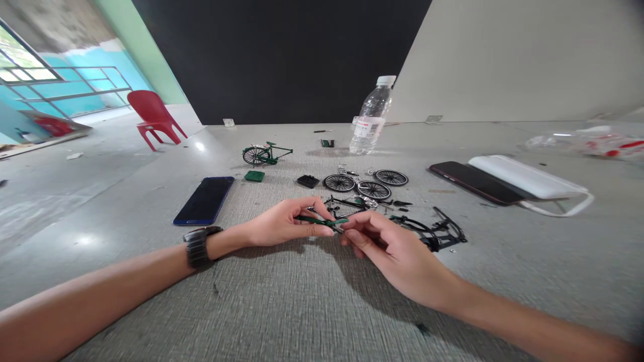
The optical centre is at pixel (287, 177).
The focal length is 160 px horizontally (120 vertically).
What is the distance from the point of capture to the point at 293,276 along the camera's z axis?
0.665ft

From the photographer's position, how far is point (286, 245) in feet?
0.779

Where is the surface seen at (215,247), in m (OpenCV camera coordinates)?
(-0.091, 0.117, 0.198)

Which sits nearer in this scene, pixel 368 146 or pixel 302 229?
pixel 302 229

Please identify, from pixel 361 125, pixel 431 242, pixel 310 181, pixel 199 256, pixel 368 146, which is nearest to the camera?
pixel 199 256

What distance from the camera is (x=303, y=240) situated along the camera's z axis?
243mm

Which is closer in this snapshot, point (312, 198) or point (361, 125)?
point (312, 198)

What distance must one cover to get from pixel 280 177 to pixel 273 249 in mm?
206

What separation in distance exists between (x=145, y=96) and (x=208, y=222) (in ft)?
8.189

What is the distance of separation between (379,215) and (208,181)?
350 mm

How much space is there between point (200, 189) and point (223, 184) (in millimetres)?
49

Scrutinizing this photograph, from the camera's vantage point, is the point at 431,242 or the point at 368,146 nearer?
the point at 431,242

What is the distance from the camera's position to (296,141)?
53.6cm

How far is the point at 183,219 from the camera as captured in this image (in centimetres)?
28.2

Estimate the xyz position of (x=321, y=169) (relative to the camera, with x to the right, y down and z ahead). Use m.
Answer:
(0.086, -0.029, 0.395)

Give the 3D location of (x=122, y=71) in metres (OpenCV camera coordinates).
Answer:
(-3.546, -3.051, 3.354)

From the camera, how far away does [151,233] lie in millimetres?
268

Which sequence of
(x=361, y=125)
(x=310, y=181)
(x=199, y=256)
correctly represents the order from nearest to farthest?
1. (x=199, y=256)
2. (x=310, y=181)
3. (x=361, y=125)

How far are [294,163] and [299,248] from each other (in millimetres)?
272

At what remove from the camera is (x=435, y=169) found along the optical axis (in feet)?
1.192

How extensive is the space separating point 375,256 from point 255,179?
0.914 ft

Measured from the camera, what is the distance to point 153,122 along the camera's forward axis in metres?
1.932

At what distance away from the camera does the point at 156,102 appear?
1.841m
